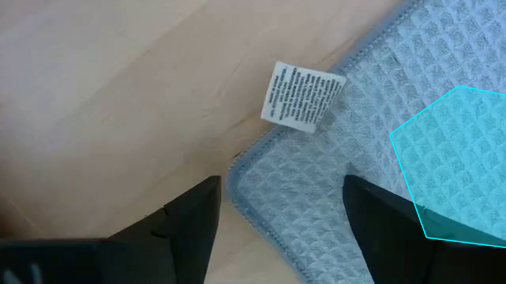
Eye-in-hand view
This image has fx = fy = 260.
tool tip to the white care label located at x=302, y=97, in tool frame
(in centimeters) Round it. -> 1 cm to the right; 4 cm up; 1 cm forward
